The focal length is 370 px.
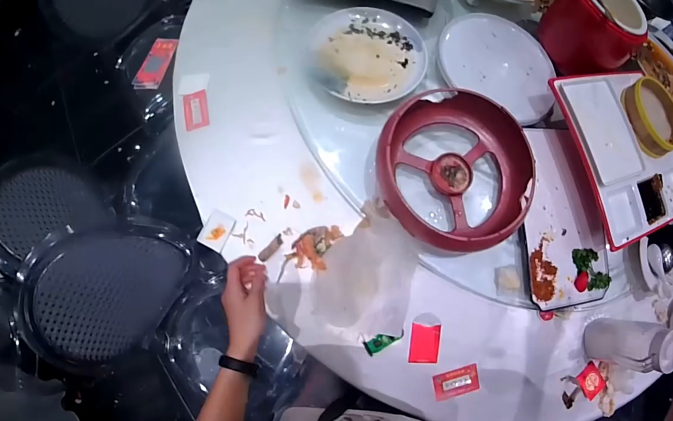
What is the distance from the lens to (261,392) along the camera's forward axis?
971mm

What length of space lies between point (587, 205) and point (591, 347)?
0.996 feet

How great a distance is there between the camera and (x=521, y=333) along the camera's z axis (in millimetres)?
633

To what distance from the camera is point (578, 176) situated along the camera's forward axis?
0.646 meters

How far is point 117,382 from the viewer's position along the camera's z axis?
139.7 centimetres

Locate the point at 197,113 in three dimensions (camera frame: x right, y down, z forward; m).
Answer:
(-0.296, -0.214, 0.738)

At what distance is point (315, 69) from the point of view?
2.386 ft

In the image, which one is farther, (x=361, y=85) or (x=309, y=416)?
(x=361, y=85)

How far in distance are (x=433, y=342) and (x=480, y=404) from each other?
17.2 cm

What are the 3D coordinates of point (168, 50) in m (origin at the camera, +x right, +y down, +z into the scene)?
(-0.590, -0.592, 1.140)

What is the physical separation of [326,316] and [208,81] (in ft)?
1.847

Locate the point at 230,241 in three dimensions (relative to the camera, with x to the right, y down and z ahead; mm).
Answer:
(-201, 58, 676)

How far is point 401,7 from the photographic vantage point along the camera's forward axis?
0.738 m

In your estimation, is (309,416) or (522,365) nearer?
(309,416)

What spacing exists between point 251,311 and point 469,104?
1.736ft

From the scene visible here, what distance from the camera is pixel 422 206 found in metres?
0.687

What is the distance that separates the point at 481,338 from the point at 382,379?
206 millimetres

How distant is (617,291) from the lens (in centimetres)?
63.2

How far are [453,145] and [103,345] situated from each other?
0.890 meters

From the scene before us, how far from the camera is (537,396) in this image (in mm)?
605
